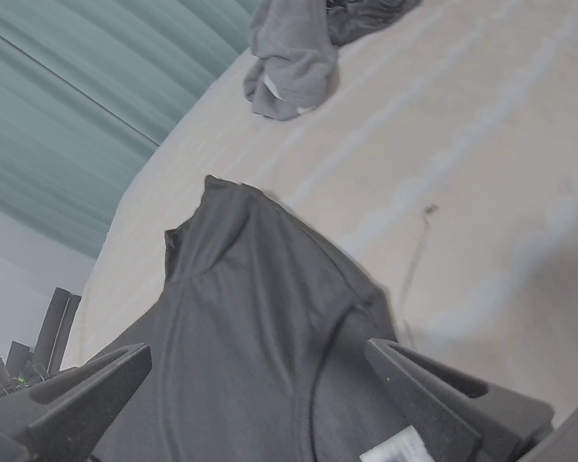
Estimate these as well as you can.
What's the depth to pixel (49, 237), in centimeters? 163.0 cm
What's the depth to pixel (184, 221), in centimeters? 32.9 cm
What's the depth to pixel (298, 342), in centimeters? 14.5 cm
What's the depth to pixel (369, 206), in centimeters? 16.5 cm
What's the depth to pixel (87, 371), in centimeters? 5.1 cm
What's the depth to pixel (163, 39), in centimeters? 95.5 cm
